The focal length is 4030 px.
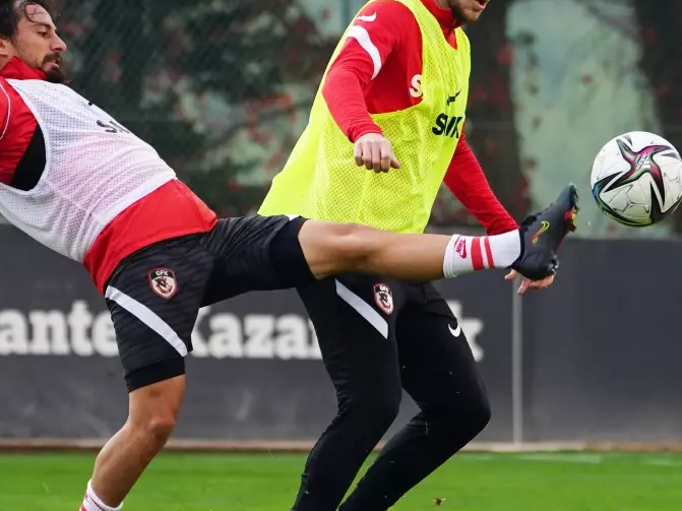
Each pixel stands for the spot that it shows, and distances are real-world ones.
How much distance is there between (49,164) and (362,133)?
1.27 meters

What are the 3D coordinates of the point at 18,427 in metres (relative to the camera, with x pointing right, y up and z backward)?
(-2.24, -1.19, -27.95)

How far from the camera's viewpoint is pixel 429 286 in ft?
43.1

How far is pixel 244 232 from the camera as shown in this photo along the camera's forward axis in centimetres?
1237

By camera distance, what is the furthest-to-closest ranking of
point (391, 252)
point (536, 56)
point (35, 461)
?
point (536, 56) > point (35, 461) > point (391, 252)

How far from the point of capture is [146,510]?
19.6 meters

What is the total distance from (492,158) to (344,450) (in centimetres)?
1887

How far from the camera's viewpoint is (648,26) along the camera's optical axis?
106 feet

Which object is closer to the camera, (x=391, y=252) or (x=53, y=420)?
(x=391, y=252)

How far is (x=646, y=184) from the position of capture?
13003 millimetres

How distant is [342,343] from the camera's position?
489 inches

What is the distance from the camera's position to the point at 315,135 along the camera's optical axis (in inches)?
517

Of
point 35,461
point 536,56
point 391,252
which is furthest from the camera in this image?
point 536,56

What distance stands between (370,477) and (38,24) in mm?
1817

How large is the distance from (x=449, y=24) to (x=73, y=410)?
586 inches

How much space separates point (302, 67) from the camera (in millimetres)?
30351

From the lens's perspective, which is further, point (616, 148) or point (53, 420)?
point (53, 420)

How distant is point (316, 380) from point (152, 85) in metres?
2.63

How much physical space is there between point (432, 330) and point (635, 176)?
831 mm

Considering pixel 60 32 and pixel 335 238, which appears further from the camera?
pixel 60 32

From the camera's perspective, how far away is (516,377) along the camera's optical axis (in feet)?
97.4

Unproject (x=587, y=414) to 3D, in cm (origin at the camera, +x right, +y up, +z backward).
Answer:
(184, -119, -3005)

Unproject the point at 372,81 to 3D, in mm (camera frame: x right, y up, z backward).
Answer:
(101, 555, -12857)
